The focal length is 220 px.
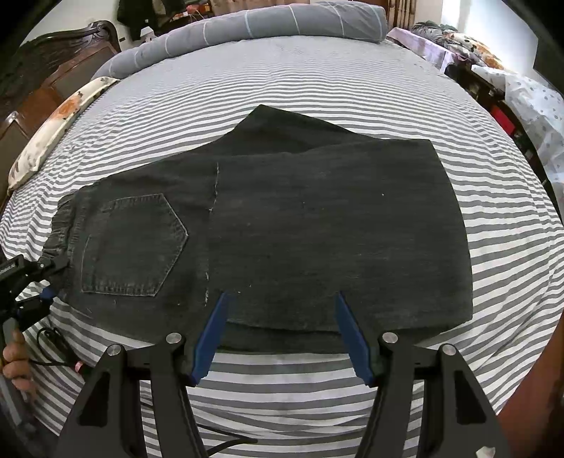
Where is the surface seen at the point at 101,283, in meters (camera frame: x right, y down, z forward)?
(-0.186, 0.047, 0.167)

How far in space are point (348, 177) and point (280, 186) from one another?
0.213 ft

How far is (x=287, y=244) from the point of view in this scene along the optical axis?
17.0cm

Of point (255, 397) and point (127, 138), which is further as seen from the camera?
point (127, 138)

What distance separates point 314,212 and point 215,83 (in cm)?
37.7

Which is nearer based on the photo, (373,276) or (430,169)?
(373,276)

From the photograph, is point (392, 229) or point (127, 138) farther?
point (127, 138)

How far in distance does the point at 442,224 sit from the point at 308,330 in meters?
0.16

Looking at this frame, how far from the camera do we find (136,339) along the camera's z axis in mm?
153

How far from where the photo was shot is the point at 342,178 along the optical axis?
0.19m

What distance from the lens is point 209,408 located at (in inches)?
5.19

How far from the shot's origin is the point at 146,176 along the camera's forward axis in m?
0.22

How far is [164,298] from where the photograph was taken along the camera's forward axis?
6.40 inches

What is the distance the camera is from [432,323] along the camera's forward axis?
0.445ft

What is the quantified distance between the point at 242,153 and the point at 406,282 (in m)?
0.20

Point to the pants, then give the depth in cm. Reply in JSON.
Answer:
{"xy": [282, 226], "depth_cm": 17.7}

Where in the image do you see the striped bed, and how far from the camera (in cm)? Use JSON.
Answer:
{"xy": [317, 81], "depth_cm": 32.2}

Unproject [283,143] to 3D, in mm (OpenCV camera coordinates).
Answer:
(3, -102, 219)

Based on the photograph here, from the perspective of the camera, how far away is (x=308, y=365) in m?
0.15
